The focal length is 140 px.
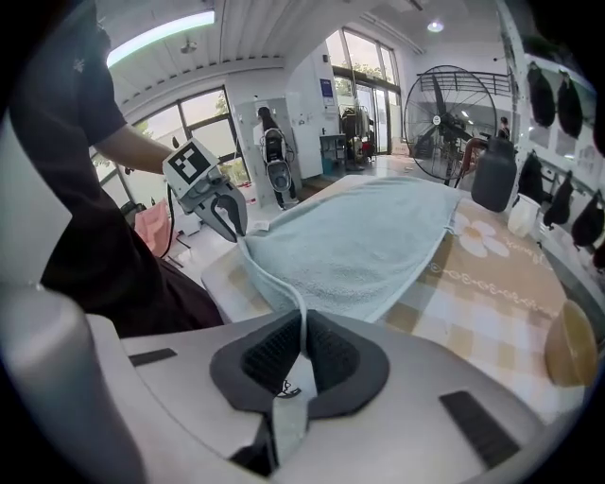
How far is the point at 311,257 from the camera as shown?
0.698ft

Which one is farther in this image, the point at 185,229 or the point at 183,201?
the point at 185,229

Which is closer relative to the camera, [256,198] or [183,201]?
[183,201]

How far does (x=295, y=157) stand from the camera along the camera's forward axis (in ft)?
8.199

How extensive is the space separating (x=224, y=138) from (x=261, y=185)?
4.324ft

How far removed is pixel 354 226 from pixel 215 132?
332.1cm

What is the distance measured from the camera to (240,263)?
0.247 metres

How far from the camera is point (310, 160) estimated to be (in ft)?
8.627

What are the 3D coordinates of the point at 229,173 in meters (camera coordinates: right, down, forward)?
(-1.573, -1.374, 2.596)

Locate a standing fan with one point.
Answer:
(455, 110)

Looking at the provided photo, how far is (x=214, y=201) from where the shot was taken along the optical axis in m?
0.242

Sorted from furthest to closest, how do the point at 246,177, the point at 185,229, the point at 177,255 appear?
the point at 246,177
the point at 185,229
the point at 177,255

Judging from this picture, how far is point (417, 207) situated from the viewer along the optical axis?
27.4cm

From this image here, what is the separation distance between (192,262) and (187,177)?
201.2 centimetres

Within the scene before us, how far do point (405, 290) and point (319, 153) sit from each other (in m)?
3.123

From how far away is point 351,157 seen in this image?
3205 millimetres

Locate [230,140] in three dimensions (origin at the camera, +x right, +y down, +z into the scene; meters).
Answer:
(-1.507, -1.998, 2.329)

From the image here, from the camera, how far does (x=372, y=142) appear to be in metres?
3.278
